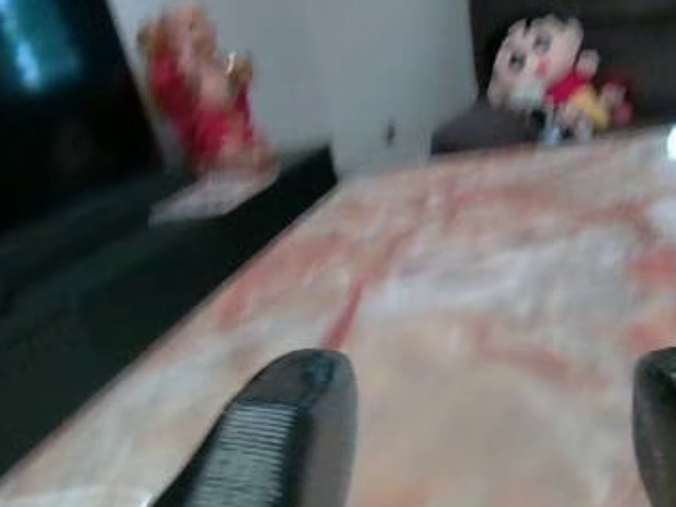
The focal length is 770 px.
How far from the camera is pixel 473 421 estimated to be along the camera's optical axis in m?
0.383

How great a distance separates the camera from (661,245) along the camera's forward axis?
1.761 ft

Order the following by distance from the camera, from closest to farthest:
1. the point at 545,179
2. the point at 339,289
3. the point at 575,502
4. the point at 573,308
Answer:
the point at 575,502
the point at 573,308
the point at 339,289
the point at 545,179

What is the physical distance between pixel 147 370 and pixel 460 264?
0.807ft

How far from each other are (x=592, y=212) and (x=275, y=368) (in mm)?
607

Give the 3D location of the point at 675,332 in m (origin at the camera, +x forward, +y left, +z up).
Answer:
(0.415, -0.191, -0.044)

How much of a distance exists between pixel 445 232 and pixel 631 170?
214mm

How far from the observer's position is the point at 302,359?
3.67 inches

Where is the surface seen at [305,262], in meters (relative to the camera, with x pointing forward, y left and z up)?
(0.707, 0.028, -0.009)

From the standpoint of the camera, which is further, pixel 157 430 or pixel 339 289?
pixel 339 289

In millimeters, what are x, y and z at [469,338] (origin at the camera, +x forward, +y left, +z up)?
(474, -82, -53)

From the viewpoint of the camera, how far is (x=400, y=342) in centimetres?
49.5

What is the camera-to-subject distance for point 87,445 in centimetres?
46.8

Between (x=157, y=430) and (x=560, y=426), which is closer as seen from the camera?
(x=560, y=426)

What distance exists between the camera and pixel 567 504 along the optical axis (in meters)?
0.303

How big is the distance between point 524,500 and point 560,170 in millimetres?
555

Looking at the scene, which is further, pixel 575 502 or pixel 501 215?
pixel 501 215

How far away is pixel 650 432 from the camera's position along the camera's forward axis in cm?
9.1

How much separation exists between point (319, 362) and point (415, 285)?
49.7 centimetres

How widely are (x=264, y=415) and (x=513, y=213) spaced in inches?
25.57

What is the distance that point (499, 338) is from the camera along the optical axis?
46.4 centimetres

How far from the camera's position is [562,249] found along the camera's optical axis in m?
0.581

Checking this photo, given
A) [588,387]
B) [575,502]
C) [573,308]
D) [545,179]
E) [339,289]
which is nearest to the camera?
[575,502]
